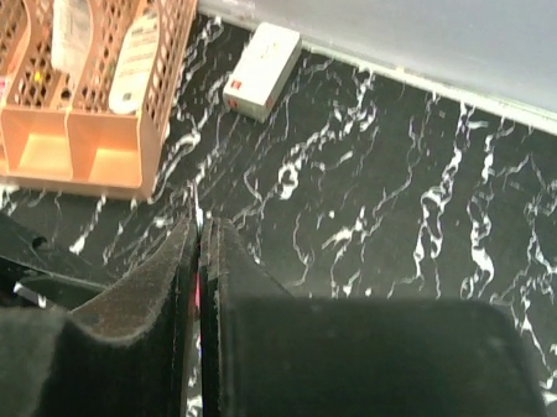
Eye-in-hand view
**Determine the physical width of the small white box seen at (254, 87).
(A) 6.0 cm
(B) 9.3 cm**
A

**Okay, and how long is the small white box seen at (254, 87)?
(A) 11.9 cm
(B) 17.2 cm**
A

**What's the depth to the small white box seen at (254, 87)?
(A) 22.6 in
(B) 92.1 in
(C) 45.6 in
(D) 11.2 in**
A

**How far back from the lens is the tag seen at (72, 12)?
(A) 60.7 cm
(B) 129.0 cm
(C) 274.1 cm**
A

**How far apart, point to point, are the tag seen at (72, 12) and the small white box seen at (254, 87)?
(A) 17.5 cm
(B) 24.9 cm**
B

